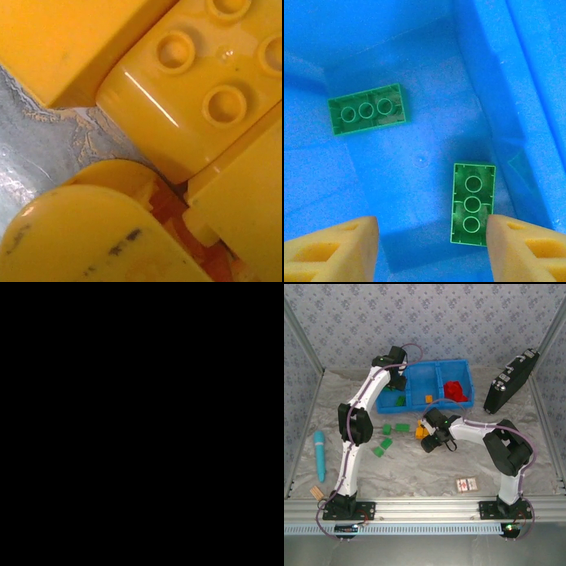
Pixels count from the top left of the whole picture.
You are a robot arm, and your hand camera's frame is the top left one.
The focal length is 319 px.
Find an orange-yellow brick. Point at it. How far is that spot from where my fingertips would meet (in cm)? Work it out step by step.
Where the fingertips would meet: at (171, 261), depth: about 9.3 cm
Orange-yellow brick: at (223, 68), depth: about 6.9 cm
Forward = object depth - fingertip depth = 6.9 - 9.3 = -2.4 cm
Right of the fingertips: about 1.1 cm
Down from the fingertips: about -5.1 cm
Distance = sqrt(forward^2 + right^2 + down^2) = sqrt((-2.4)^2 + 1.1^2 + (-5.1)^2) = 5.7 cm
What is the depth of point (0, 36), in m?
0.061
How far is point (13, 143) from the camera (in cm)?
9.6
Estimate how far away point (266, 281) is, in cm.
6.3
